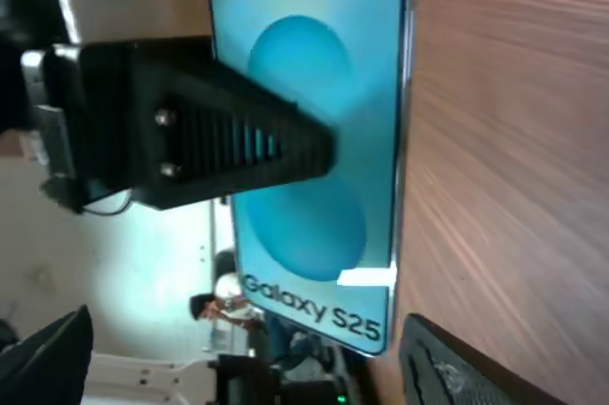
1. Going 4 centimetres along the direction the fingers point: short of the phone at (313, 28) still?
yes
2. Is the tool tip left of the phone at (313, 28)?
yes
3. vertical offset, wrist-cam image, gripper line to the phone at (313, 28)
6.6 centimetres up
